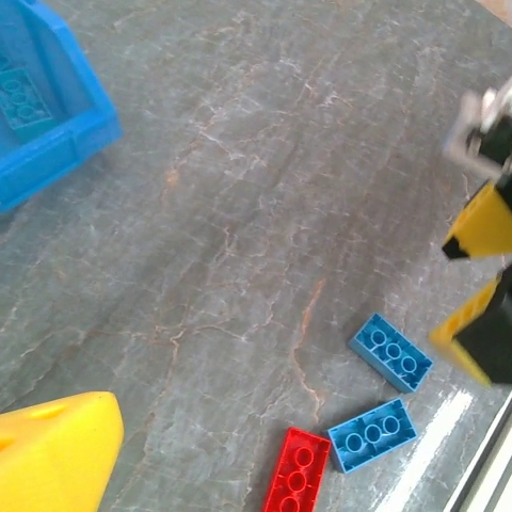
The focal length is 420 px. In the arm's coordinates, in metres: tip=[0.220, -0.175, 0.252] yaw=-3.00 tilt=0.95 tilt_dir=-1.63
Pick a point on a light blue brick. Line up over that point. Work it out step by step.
Light blue brick: pixel (380, 344)
Where the gripper would land: (239, 453)
Offset right in the picture ≈ 0.108 m
Offset up in the picture ≈ 0.083 m
Picture right, in the arm's axes = (cos(yaw), sin(yaw)) = (cos(-3.00), sin(-3.00)) = (-0.990, -0.141)
Picture up, in the arm's axes = (-sin(yaw), cos(yaw)) = (0.141, -0.990)
Move = offset right · picture right + offset up · picture up = 0.108 · (-0.990, -0.141) + 0.083 · (0.141, -0.990) = (-0.095, -0.097) m
Goal = tip + move = (0.220, -0.175) + (-0.095, -0.097) = (0.125, -0.272) m
Distance to move = √((-0.095)² + (-0.097)²) = 0.136 m
Lined up before moving (within 0.02 m)? 0.136 ≥ 0.02, so no
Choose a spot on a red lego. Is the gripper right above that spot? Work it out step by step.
Red lego: pixel (294, 485)
Where the gripper would land: (239, 453)
Offset right in the picture ≈ 0.038 m
Offset up in the picture ≈ -0.021 m
Picture right, in the arm's axes = (cos(yaw), sin(yaw)) = (cos(-3.00), sin(-3.00)) = (-0.990, -0.141)
Picture up, in the arm's axes = (-sin(yaw), cos(yaw)) = (0.141, -0.990)
Move = offset right · picture right + offset up · picture up = 0.038 · (-0.990, -0.141) + (-0.021) · (0.141, -0.990) = (-0.041, 0.015) m
Goal = tip + move = (0.220, -0.175) + (-0.041, 0.015) = (0.179, -0.160) m
Distance to move = √((-0.041)² + 0.015²) = 0.044 m
Lined up (within 0.02 m)? 0.044 ≥ 0.02, so no
